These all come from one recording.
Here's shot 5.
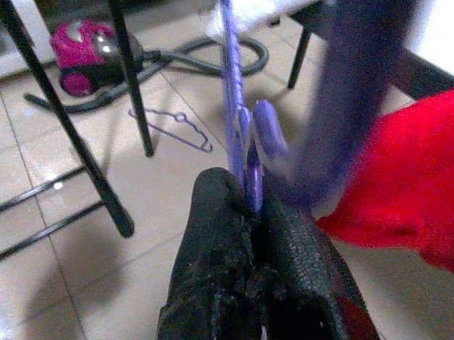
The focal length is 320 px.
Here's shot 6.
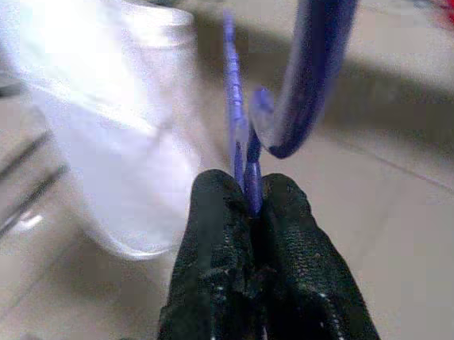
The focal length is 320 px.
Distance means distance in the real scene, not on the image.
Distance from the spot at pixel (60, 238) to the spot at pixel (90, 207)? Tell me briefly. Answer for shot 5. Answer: Roughly 10.2 cm.
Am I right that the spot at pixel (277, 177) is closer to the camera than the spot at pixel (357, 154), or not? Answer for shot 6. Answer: yes
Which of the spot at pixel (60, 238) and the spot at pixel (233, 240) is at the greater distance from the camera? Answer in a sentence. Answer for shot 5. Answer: It's the spot at pixel (60, 238).
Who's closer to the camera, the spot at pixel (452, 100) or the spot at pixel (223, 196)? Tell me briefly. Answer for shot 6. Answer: The spot at pixel (223, 196), it seems.
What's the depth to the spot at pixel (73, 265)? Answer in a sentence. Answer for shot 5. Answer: It's roughly 77.0 cm from the lens.
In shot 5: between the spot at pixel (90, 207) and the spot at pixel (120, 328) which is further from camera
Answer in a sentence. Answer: The spot at pixel (90, 207) is the more distant one.
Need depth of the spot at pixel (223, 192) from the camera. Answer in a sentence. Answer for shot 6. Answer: Its depth is about 7.5 cm.
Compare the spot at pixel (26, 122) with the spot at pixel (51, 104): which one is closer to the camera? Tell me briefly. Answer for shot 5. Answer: The spot at pixel (51, 104), I think.
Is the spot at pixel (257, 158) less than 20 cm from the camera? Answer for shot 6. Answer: yes
